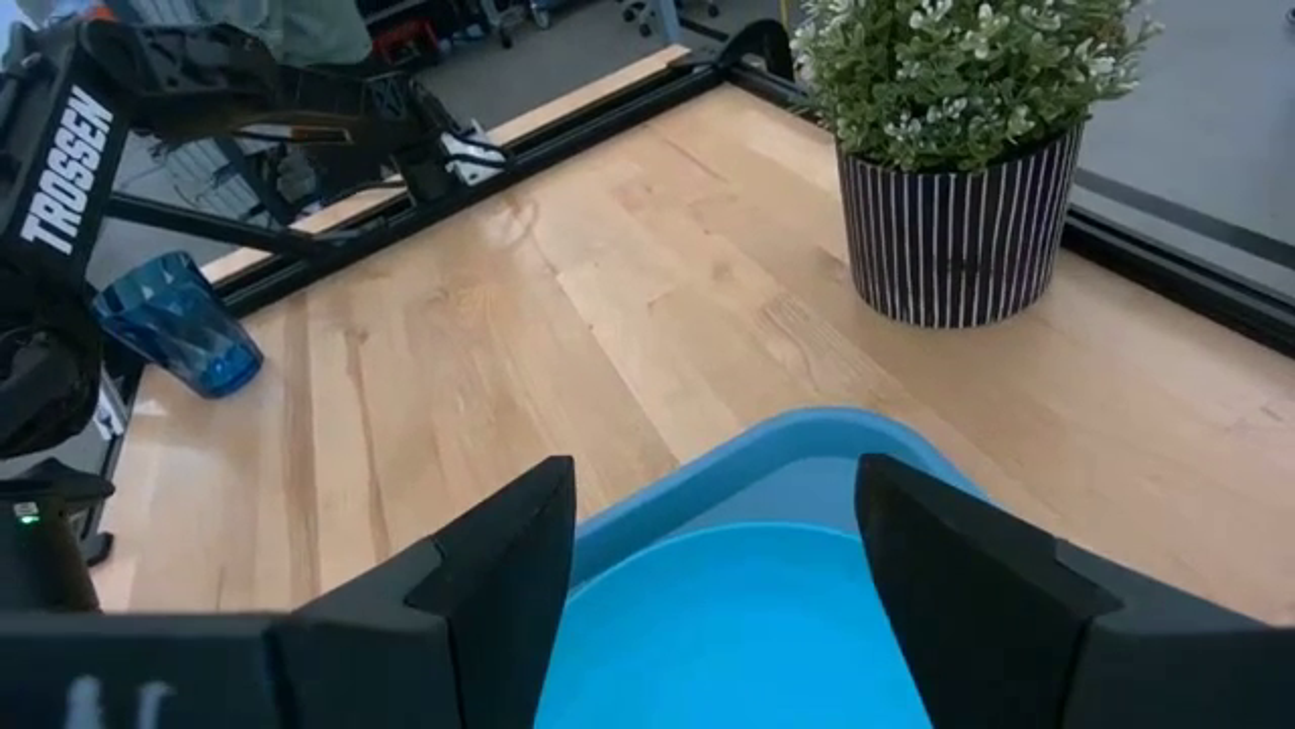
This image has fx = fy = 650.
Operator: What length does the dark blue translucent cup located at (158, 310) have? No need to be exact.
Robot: The length of the dark blue translucent cup located at (158, 310) is about 124 mm.
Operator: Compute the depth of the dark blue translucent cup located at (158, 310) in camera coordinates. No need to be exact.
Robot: The dark blue translucent cup located at (158, 310) has a depth from the camera of 523 mm.
